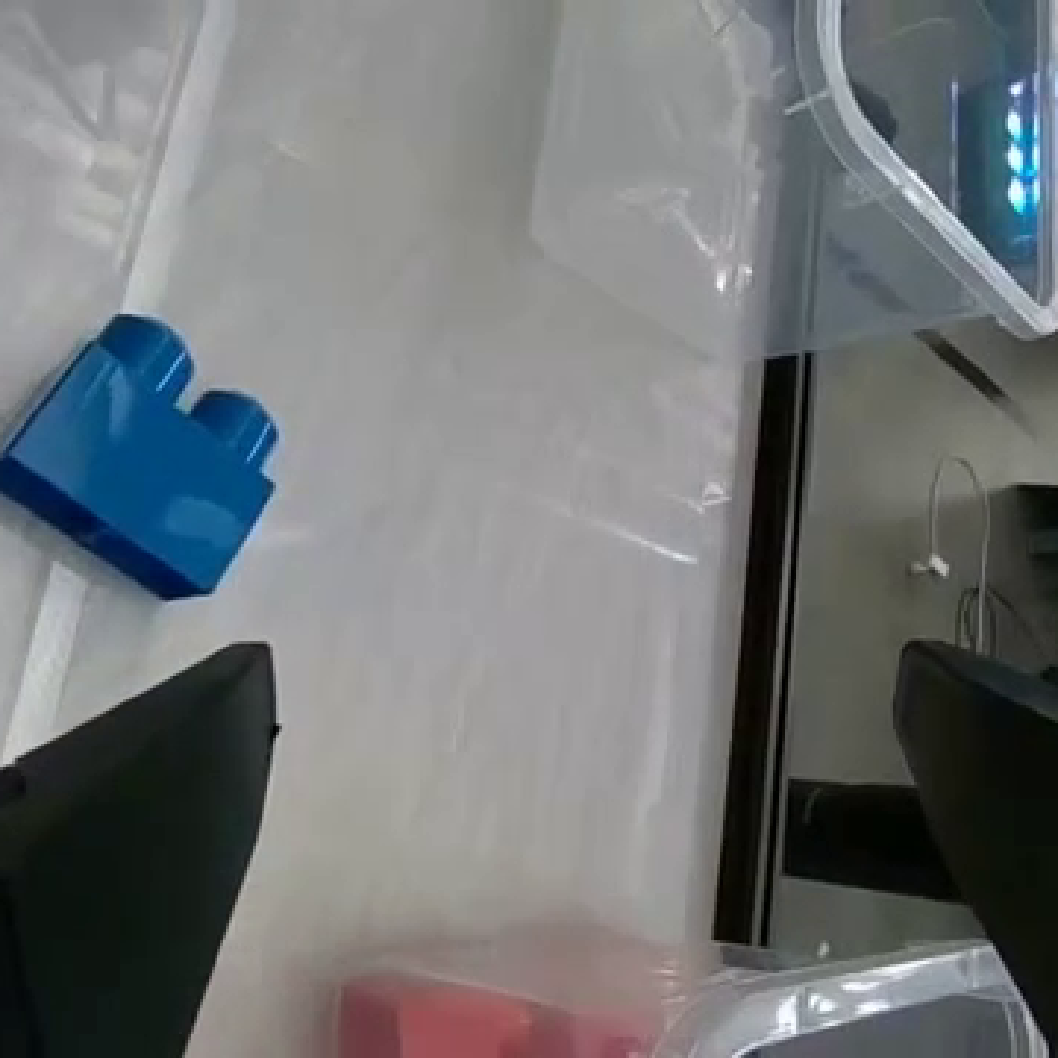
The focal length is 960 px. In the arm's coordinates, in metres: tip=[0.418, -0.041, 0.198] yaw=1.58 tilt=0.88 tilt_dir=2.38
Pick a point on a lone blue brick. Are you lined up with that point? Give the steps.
Lone blue brick: pixel (133, 465)
Spot straight below the gripper: (56, 725)
Gap right in the picture: about 0.003 m
Gap up in the picture: about 0.066 m
Picture right, in the arm's axes = (cos(yaw), sin(yaw)) = (cos(1.58), sin(1.58)) = (-0.009, 1.000)
Picture up, in the arm's axes = (-sin(yaw), cos(yaw)) = (-1.000, -0.009)
Move = gap right * picture right + gap up * picture up = 0.003 * (-0.009, 1.000) + 0.066 * (-1.000, -0.009) = (-0.066, 0.002) m
New position = tip + move = (0.418, -0.041) + (-0.066, 0.002) = (0.352, -0.039) m
Distance to move = sqrt((-0.066)^2 + 0.002^2) = 0.066 m
Lined up (within 0.02 m)? 0.066 >= 0.02, so no
